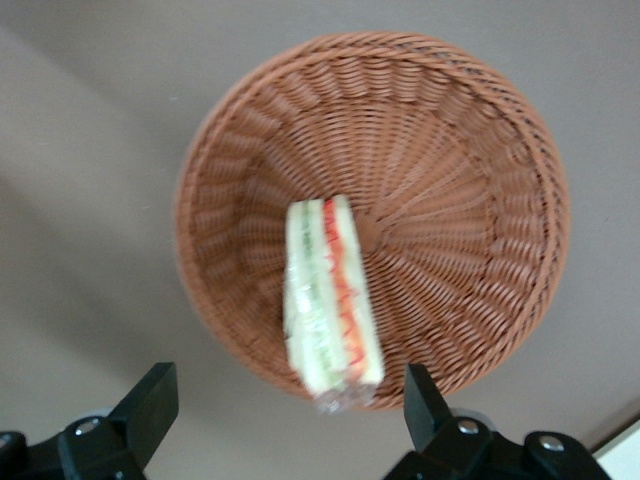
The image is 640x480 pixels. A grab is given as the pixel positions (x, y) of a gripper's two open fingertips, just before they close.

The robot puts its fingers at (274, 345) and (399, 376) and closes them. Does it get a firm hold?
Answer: Yes

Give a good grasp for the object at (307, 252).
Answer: [[273, 353], [402, 352]]

